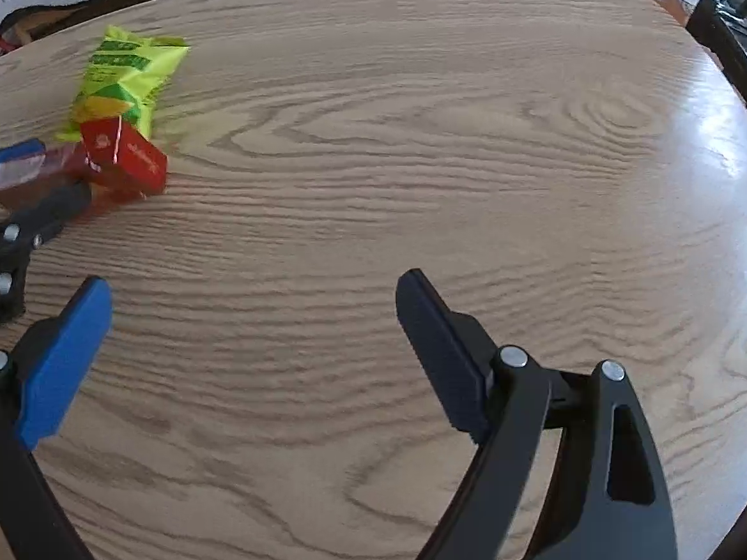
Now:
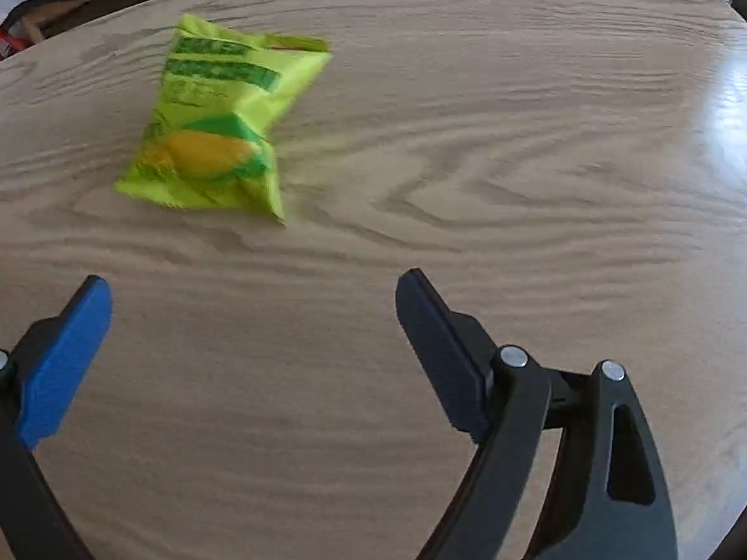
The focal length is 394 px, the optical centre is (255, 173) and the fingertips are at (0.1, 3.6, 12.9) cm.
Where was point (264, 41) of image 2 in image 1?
[153, 41]
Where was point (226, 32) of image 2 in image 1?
[134, 36]
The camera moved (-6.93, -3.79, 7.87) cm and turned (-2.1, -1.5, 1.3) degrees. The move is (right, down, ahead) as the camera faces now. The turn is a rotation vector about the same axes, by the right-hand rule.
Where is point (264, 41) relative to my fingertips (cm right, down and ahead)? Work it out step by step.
In image 1: (153, 41)
Lens distortion: too large to triangulate
Estimated depth ≈ 16.5 cm
Right of the camera ≈ 0.4 cm
Down from the camera ≈ -5.8 cm
Offset = (right, down, depth) - fingertips = (0.4, -5.8, 16.5) - (0.1, 3.6, 12.9) = (0.3, -9.4, 3.6) cm
If I closed now, would that point be between the fingertips? no
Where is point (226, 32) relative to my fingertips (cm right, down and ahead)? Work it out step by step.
In image 1: (134, 36)
Lens distortion: too large to triangulate
Estimated depth ≈ 17.4 cm
Right of the camera ≈ -1.4 cm
Down from the camera ≈ -6.6 cm
Offset = (right, down, depth) - fingertips = (-1.4, -6.6, 17.4) - (0.1, 3.6, 12.9) = (-1.5, -10.2, 4.5) cm
If I closed now, would that point be between the fingertips? no
